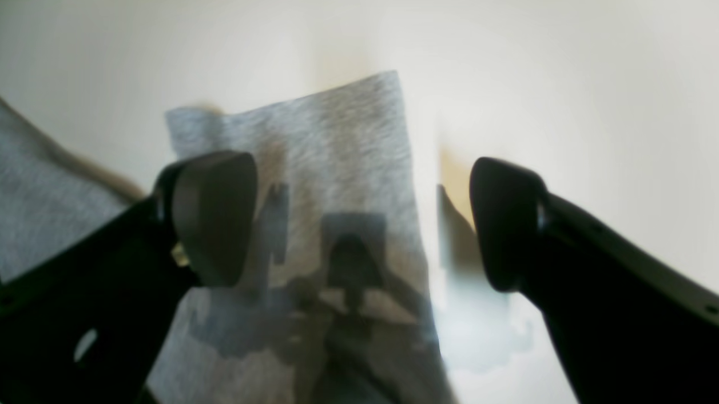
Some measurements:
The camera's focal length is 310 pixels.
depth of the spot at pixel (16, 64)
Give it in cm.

22.1 centimeters

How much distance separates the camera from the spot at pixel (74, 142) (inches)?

8.3 inches

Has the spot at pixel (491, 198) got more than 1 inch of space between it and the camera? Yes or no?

yes

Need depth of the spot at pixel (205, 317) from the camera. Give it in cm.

19.0 centimeters

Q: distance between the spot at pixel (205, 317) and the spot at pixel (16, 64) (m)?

0.231 meters

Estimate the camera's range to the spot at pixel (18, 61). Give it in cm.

22.1 centimeters

